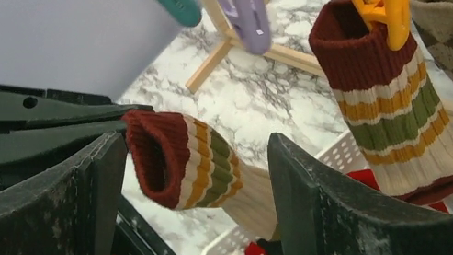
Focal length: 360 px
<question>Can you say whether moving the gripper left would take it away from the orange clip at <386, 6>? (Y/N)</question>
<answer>Y</answer>
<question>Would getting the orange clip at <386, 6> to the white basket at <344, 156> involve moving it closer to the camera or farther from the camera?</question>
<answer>farther</answer>
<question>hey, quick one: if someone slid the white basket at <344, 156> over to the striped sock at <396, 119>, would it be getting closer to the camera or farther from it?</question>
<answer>closer</answer>
